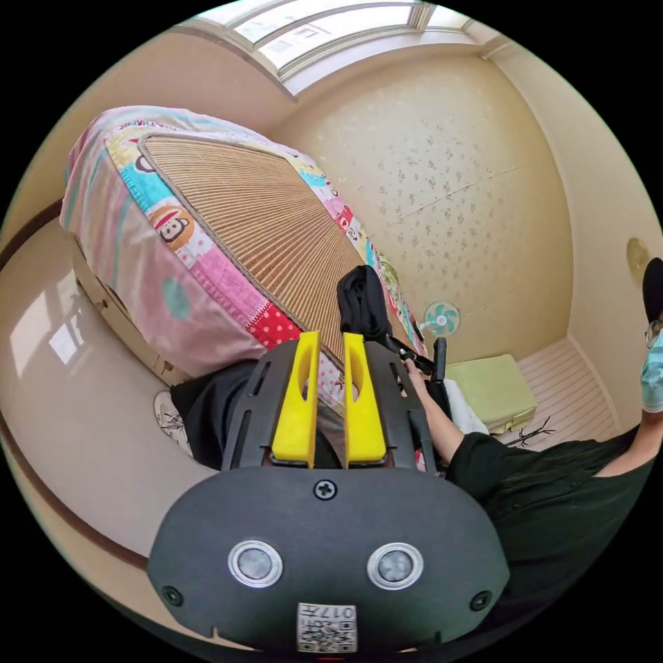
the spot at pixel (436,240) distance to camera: 160.3 centimeters
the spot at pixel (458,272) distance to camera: 174.8 centimeters
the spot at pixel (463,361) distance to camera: 246.8 centimeters
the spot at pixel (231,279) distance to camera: 27.6 centimeters
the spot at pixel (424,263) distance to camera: 176.2 centimeters
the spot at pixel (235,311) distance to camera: 28.3 centimeters
